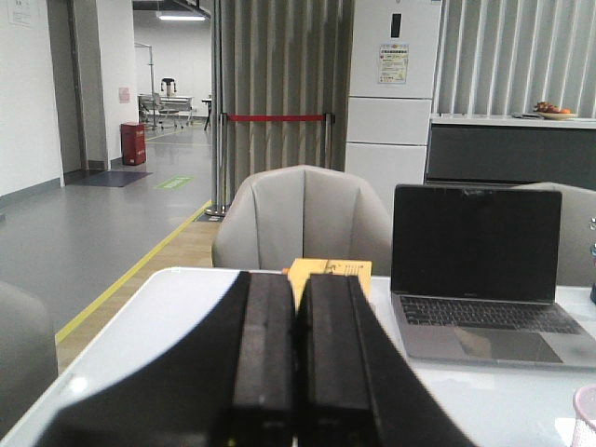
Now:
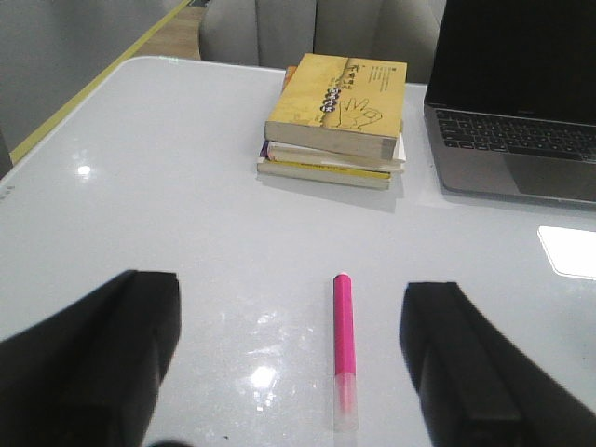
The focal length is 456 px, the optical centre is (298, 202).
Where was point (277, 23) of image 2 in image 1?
[273, 236]
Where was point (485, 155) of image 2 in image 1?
[439, 329]
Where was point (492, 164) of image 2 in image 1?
[445, 336]
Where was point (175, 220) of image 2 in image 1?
hidden
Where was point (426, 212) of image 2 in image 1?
hidden
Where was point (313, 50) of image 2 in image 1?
[302, 255]
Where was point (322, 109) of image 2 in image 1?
hidden
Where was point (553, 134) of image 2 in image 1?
[493, 311]
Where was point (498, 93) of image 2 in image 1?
[445, 281]
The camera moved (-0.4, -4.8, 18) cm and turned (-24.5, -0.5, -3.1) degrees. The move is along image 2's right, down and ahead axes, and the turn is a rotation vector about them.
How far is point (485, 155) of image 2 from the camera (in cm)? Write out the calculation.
Same point in image 1: (439, 329)
Lens distortion: small
With the camera's turn undone = (439, 329) rotated by (24.5, 0.5, 3.1) degrees = (438, 138)
Shift in x = 438 - 485 = -47 px
Pixels from centre = 438 - 298 = 140 px
Depth = (focal length * move right - pixels from centre * move ahead) / shift = (456 * (-0.4) - 140 * 18) / (-47) = (-182.4 - 2520) / (-47) = -2702.4 / (-47) = 57.5 cm
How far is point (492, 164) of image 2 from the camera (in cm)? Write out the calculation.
Same point in image 1: (445, 336)
Lens distortion: small
With the camera's turn undone = (445, 336) rotated by (24.5, 0.5, 3.1) degrees = (442, 145)
Shift in x = 442 - 492 = -50 px
Pixels from centre = 442 - 298 = 144 px
Depth = (focal length * move right - pixels from centre * move ahead) / shift = (456 * (-0.4) - 144 * 18) / (-50) = (-182.4 - 2592) / (-50) = -2774.4 / (-50) = 55.5 cm
